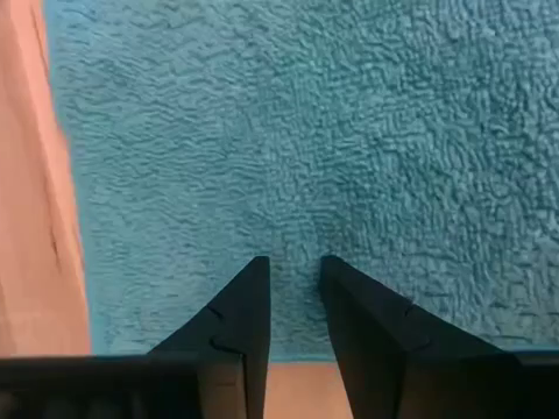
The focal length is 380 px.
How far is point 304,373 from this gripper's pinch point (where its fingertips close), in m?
0.032

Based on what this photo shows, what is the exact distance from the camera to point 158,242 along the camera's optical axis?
0.130m

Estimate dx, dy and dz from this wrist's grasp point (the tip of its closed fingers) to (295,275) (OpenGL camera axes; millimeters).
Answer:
(-3, -2, -5)

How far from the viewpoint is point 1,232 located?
157mm

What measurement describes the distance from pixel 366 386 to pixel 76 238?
11.9 centimetres

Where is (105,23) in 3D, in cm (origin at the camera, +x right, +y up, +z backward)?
(-6.2, 6.6, -13.3)

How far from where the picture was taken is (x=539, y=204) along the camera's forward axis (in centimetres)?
9.2

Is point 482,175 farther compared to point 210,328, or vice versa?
point 482,175

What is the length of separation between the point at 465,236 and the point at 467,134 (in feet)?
0.086

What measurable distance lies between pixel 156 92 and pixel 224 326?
9.1 cm

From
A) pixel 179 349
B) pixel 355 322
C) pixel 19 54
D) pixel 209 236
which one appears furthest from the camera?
pixel 19 54

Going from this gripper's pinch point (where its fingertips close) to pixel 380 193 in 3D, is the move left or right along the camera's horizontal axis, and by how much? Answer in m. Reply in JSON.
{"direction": "right", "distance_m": 0.020}

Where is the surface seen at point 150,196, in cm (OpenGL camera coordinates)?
(-4.5, 0.5, -13.0)

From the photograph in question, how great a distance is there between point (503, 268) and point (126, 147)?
0.401 feet

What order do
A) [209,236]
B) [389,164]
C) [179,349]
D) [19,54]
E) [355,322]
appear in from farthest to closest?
[19,54] → [209,236] → [389,164] → [355,322] → [179,349]

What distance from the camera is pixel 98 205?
0.454 feet

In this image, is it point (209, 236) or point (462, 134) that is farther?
point (209, 236)

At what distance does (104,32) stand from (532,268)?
15.2 cm

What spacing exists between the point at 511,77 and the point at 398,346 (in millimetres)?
73

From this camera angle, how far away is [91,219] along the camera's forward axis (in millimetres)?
140

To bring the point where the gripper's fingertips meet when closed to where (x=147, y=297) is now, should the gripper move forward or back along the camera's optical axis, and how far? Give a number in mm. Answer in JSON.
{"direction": "forward", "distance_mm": 24}

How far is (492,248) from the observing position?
0.096m

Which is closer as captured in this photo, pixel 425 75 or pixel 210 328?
pixel 210 328

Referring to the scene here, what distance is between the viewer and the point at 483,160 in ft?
0.314

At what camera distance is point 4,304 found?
159 mm

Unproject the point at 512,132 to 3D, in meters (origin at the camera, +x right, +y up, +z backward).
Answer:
(0.057, 0.019, -0.093)

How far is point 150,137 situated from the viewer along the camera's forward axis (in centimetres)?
12.9
